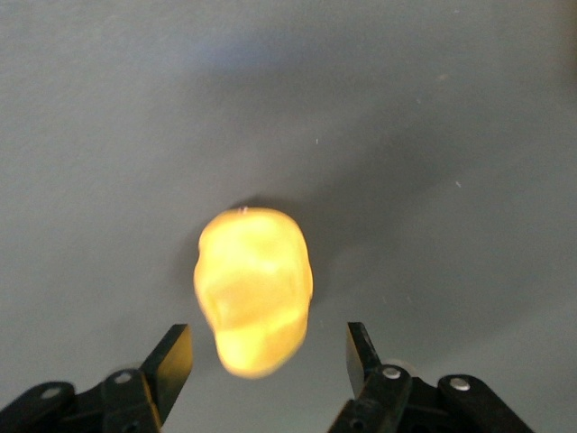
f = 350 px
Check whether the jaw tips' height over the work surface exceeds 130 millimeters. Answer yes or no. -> no
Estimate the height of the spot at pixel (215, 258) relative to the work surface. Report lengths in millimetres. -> 33 millimeters
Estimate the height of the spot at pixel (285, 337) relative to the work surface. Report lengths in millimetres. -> 47 millimeters
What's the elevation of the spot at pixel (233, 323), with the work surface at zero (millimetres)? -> 49 millimeters
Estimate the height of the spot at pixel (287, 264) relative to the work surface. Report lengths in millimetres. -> 38 millimeters
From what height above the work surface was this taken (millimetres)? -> 178 millimeters
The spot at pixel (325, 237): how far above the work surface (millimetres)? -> 0 millimeters
